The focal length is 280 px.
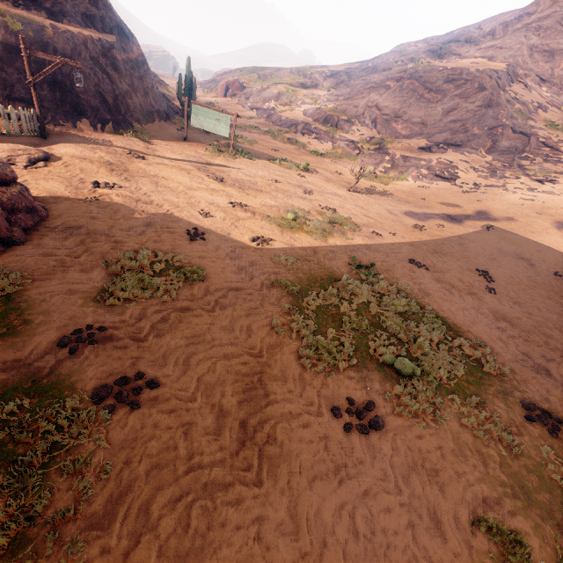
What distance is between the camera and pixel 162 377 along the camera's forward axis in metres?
4.23

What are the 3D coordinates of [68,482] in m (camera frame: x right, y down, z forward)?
(-2.26, 2.13, 2.99)

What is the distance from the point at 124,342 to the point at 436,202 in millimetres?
19073

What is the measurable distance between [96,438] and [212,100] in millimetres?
46806

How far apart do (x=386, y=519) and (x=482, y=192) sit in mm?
21589

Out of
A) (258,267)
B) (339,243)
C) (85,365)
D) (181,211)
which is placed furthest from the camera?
(339,243)

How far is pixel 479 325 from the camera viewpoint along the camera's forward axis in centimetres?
806

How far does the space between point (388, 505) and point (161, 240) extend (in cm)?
705

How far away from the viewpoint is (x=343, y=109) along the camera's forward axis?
3222 centimetres

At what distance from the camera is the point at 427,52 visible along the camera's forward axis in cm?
3919

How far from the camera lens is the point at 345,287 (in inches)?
295

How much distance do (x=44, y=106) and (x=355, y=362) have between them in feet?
52.1

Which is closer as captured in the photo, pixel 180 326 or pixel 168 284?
pixel 180 326

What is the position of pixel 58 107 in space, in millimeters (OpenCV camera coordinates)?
(-9717, -7570, 12266)

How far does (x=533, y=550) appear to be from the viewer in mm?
3684

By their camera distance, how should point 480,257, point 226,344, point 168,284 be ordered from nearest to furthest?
point 226,344 → point 168,284 → point 480,257

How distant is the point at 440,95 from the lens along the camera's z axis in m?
28.6

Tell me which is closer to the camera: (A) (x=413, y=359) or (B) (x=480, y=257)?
(A) (x=413, y=359)

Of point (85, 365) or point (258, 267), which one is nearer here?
point (85, 365)

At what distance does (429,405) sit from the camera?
5246 mm

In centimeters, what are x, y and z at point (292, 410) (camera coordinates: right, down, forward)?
(17, 201, 439)

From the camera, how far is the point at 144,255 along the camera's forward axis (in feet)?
20.8

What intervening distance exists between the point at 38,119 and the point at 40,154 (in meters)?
2.35
